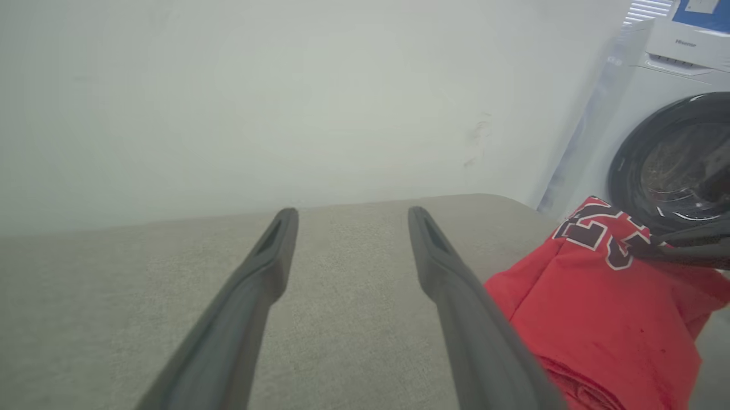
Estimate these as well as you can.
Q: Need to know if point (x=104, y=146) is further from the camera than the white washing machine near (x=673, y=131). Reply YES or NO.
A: NO.
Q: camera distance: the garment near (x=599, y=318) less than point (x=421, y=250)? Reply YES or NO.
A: NO.
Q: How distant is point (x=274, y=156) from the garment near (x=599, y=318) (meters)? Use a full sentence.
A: A straight line from the garment near (x=599, y=318) to point (x=274, y=156) would be 0.537 m long.
